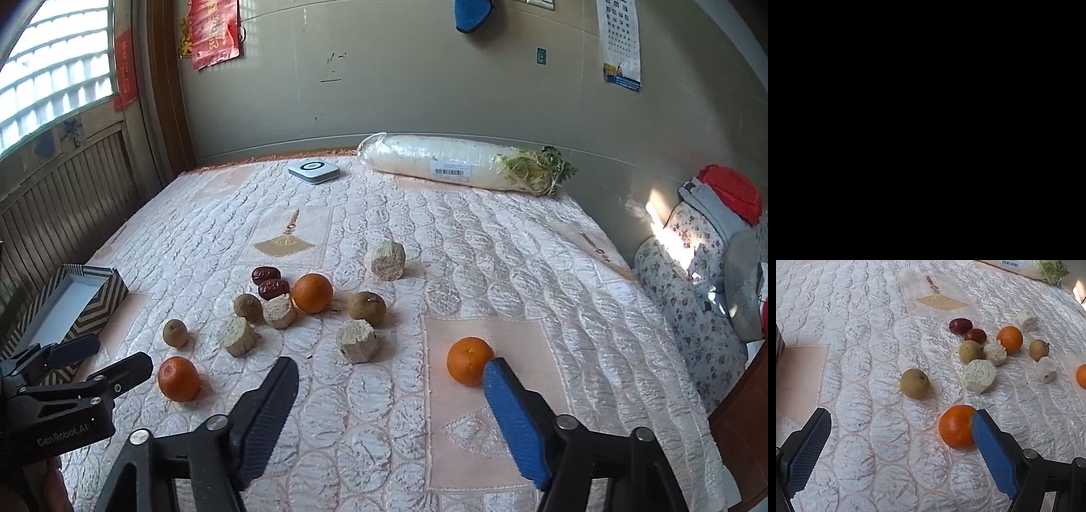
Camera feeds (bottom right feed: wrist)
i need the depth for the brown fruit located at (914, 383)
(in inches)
Depth: 6.3 inches.

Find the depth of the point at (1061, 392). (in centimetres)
The depth is 21.5 centimetres.

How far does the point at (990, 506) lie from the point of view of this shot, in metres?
Estimated at 0.132 metres.

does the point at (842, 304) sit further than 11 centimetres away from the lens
yes

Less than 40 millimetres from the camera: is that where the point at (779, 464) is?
no

